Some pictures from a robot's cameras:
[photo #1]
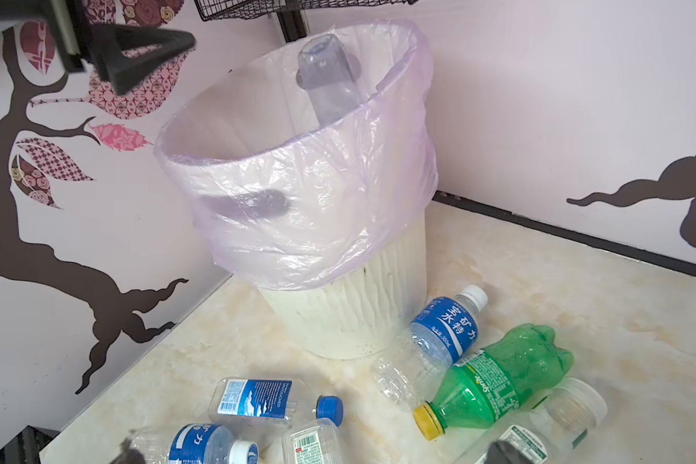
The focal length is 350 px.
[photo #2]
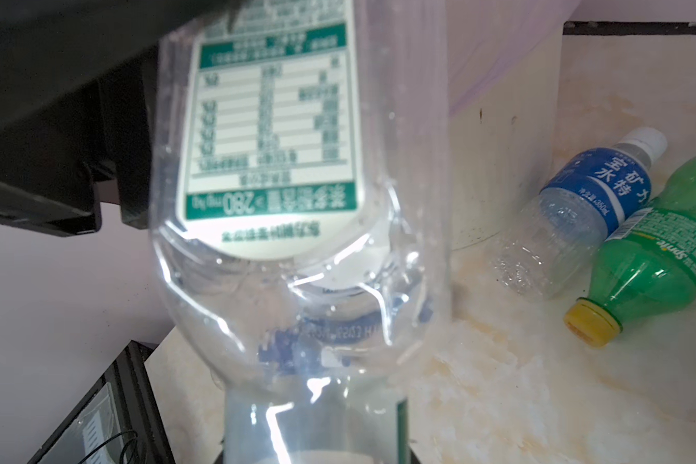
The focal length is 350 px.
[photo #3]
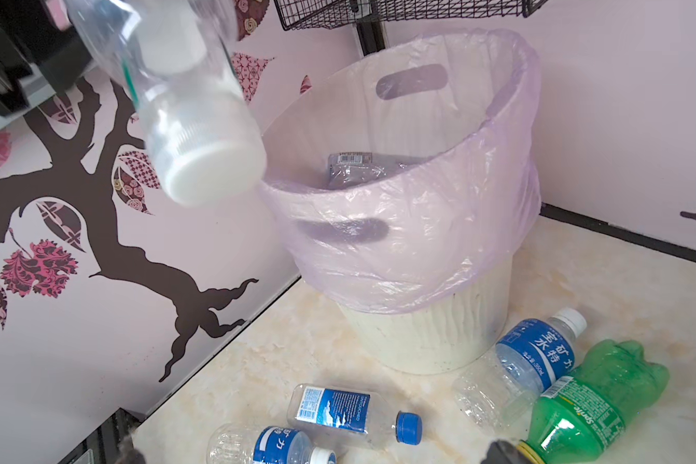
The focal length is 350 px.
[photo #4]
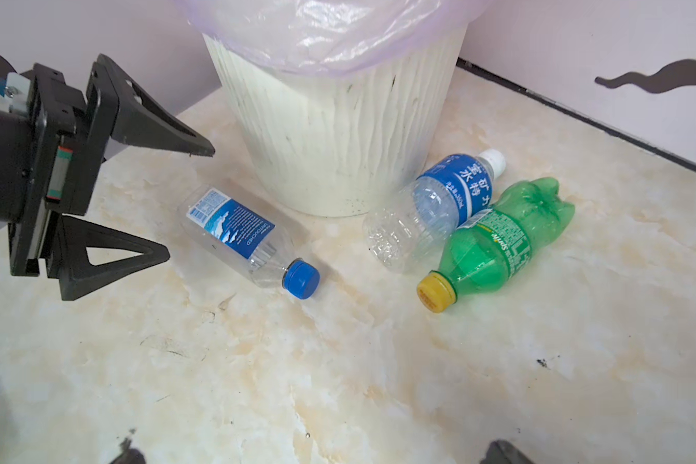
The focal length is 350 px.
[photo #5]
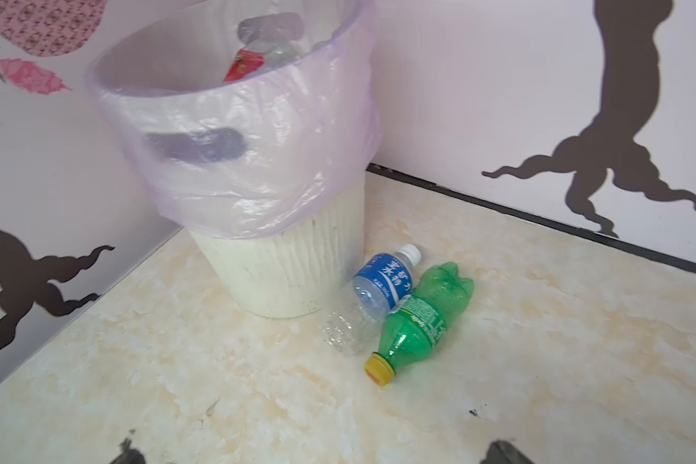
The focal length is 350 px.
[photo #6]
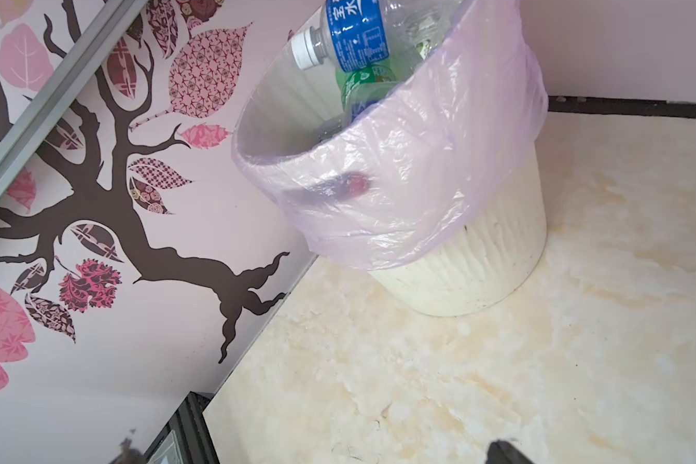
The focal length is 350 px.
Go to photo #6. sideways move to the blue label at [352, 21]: 4.1 cm to the right
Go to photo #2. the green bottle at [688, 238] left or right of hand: right
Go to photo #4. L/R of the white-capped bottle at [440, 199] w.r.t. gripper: right
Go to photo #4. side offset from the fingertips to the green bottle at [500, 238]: 15.8 cm to the right
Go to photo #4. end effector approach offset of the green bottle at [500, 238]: 20.6 cm
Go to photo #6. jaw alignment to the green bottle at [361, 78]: 5.3 cm to the right / 8.5 cm up
